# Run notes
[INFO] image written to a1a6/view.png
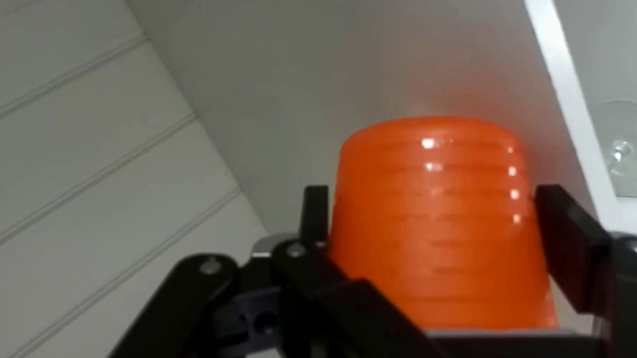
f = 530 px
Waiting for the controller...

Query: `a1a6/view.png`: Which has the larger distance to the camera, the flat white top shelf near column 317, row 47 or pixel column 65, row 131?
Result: pixel column 65, row 131
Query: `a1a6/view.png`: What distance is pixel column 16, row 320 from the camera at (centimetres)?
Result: 33.9
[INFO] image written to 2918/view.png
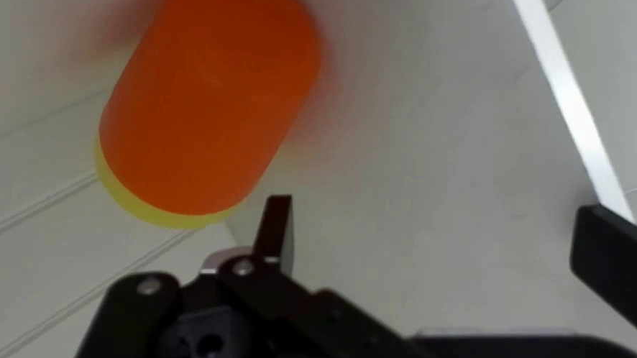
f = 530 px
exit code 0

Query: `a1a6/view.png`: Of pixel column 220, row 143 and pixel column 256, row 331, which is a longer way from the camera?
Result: pixel column 220, row 143
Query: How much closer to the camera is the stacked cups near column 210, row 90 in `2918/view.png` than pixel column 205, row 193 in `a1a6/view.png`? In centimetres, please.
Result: 23.0
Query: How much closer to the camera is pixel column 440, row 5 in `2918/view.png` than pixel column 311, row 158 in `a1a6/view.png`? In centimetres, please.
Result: 14.0
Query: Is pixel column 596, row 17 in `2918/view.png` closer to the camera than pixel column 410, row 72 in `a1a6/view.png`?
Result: no
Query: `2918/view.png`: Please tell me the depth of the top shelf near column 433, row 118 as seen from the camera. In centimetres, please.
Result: 18.2
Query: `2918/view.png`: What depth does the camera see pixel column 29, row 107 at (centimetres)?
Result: 28.3
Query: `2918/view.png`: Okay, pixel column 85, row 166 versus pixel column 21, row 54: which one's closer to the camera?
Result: pixel column 21, row 54
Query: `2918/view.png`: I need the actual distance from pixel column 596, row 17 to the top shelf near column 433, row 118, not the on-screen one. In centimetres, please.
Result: 26.7
